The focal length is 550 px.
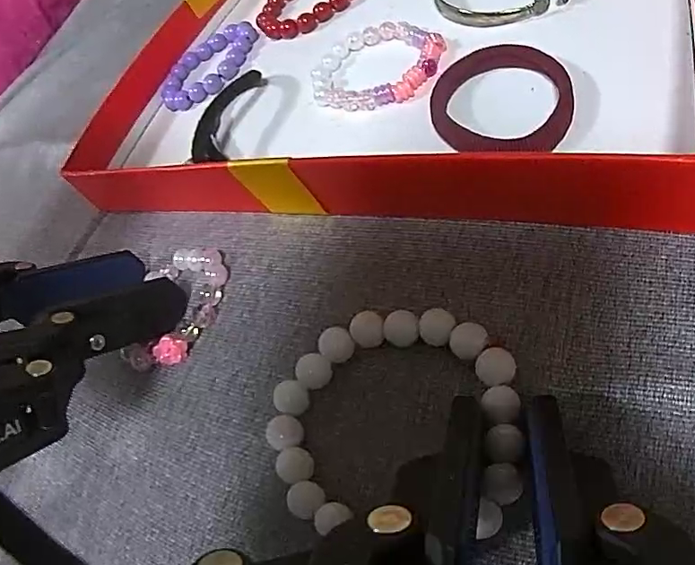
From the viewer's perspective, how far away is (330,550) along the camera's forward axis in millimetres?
73

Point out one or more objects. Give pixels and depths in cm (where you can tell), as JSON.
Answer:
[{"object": "pink bead bracelet", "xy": [199, 265]}, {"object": "white bead bracelet", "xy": [391, 327]}, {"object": "red tray", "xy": [489, 189], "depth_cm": 13.8}]

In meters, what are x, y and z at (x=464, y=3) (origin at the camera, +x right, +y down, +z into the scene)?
(0.044, -0.119, 0.209)

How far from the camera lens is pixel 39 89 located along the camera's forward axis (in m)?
0.391

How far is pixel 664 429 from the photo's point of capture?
0.341ft

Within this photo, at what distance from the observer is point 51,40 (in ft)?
1.526

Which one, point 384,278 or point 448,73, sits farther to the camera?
point 448,73

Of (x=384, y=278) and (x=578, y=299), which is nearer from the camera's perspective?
(x=578, y=299)

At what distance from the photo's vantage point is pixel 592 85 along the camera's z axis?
6.23 inches

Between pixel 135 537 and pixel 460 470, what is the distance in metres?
0.114

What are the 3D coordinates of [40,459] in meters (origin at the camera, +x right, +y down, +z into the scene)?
(-0.123, 0.066, 0.182)

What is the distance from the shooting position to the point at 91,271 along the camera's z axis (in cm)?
18.3

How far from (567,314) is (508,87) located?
0.085 meters

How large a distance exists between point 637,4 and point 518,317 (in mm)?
140

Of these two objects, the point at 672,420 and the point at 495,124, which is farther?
the point at 495,124

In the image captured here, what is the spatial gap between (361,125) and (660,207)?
109mm

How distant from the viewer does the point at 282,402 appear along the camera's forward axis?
14.3 centimetres

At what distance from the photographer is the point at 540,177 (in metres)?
0.126
